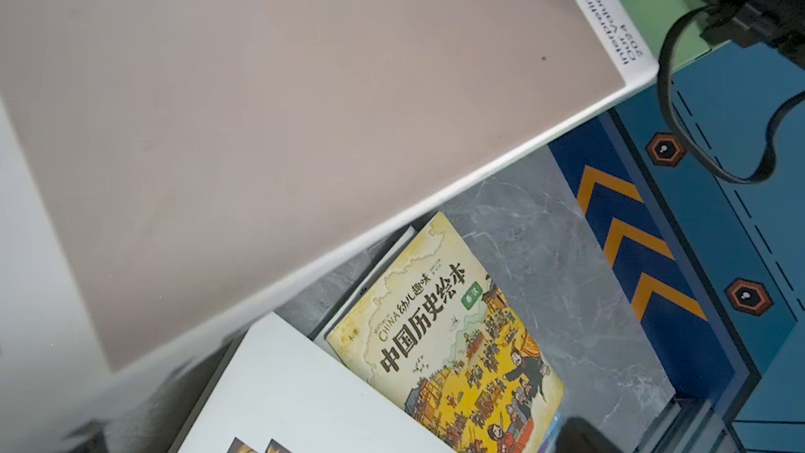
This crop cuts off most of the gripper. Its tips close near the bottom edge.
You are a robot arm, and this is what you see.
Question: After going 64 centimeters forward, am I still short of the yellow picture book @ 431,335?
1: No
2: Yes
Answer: 1

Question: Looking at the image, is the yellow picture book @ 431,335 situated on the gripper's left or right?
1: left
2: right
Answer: 2

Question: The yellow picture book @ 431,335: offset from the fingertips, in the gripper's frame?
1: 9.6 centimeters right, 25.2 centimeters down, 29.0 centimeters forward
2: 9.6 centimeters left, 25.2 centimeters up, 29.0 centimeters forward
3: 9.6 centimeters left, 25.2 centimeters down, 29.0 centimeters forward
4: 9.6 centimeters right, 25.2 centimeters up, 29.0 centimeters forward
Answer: 1

